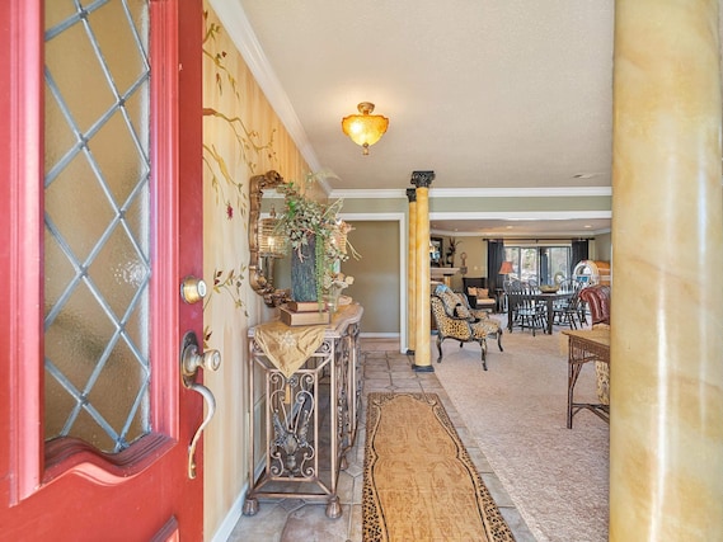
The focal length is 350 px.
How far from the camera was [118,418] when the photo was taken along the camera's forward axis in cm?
62

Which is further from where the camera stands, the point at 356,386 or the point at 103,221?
the point at 356,386

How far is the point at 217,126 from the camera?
1534mm

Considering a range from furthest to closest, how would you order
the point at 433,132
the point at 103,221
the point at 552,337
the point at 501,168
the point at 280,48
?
the point at 552,337 > the point at 501,168 > the point at 433,132 > the point at 280,48 > the point at 103,221

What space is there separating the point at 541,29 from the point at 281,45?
1.36 metres

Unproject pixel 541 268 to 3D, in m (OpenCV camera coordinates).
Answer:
(5.64, -0.07, 10.99)

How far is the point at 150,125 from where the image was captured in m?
0.66

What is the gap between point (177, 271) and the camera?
2.22 feet

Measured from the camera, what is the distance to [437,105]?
2.63 m

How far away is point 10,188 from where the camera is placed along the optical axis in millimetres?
402

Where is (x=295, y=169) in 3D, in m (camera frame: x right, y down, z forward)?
(-0.58, -0.89, 3.11)

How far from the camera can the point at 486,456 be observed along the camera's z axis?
7.64 feet

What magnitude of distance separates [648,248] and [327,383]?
2.72 meters

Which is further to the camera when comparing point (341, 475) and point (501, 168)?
point (501, 168)

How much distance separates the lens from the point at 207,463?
145cm

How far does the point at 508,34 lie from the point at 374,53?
28.2 inches

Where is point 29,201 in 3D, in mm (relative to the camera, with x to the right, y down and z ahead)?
(-389, -82, 421)

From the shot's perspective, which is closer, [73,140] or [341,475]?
[73,140]

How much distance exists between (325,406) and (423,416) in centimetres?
85

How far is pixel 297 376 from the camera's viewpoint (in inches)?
79.2

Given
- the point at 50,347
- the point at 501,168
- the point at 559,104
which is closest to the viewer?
the point at 50,347

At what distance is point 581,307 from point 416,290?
515 centimetres

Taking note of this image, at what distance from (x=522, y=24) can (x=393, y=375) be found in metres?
3.53
